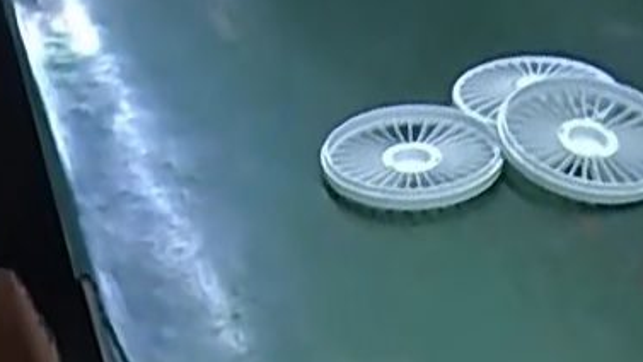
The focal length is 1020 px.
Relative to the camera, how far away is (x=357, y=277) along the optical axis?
44.6cm

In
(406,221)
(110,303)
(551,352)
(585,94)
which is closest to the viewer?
(551,352)

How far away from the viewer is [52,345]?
4.296 ft

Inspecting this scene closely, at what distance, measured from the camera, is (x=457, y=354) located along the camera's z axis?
395 millimetres

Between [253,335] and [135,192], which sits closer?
[253,335]

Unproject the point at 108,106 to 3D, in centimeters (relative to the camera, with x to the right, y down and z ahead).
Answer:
(-13.3, -4.6, 63.6)

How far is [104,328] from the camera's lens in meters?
0.430

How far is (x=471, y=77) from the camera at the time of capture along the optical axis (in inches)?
23.77

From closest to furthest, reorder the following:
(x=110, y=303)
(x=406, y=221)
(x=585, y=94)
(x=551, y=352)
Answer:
1. (x=551, y=352)
2. (x=110, y=303)
3. (x=406, y=221)
4. (x=585, y=94)

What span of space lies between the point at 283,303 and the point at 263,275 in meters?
0.023

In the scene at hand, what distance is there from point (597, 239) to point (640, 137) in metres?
0.074

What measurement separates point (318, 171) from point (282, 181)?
25mm

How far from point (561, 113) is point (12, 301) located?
2.927ft

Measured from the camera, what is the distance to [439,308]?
0.425 meters

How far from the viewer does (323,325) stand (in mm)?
411

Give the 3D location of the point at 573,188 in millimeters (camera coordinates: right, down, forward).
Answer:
(122, 4, 494)

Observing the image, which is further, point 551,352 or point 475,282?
point 475,282

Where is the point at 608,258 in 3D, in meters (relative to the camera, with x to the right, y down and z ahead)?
(0.128, 0.035, 0.453)

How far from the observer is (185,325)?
43.1cm

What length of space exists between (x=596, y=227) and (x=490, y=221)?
0.049 meters

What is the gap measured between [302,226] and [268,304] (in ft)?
0.207

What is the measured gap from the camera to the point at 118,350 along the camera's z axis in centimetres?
41.5

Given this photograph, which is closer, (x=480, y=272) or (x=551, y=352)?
(x=551, y=352)
